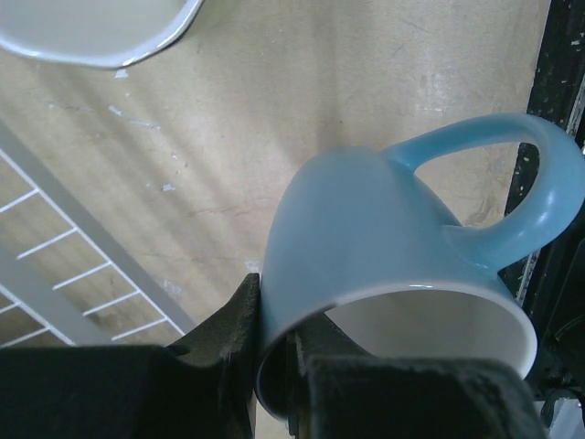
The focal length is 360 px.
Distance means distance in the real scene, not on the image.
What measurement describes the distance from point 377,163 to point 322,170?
22mm

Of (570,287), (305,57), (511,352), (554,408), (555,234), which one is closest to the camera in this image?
(555,234)

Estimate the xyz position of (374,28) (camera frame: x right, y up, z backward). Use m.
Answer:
(0.041, 0.102, -0.186)

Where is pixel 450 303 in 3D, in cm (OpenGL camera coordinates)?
(6.1, -3.2, -14.1)

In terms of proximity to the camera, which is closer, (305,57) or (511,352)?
(511,352)

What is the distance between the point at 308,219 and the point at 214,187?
130 millimetres

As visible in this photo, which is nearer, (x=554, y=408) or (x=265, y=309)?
(x=265, y=309)

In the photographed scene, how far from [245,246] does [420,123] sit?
0.143 m

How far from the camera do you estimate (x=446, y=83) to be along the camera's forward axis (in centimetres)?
20.2

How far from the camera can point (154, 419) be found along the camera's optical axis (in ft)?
0.100

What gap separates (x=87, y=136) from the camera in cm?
21.3

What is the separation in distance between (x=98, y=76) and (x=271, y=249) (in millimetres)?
152

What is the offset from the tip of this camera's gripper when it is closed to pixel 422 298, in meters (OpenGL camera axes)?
(0.062, -0.008, -0.003)

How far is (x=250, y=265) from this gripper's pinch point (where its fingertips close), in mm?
123

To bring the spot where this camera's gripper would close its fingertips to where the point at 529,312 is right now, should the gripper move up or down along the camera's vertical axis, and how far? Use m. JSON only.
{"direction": "down", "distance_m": 0.051}

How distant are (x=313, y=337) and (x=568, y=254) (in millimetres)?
268

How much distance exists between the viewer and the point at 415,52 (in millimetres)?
193

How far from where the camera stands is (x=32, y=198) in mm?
234

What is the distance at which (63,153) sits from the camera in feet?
0.715

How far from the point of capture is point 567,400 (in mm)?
355

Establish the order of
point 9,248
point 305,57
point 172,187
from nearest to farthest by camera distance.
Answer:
point 305,57 → point 172,187 → point 9,248

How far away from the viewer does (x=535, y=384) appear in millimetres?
338

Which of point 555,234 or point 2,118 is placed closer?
point 555,234

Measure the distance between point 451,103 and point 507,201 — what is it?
0.087 meters

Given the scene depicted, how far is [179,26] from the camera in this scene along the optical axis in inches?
3.31

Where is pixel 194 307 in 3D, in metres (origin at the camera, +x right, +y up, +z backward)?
(-0.084, -0.069, -0.289)

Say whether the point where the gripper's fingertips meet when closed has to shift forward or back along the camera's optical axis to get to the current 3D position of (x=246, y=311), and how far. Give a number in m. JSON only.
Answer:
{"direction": "back", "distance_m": 0.049}
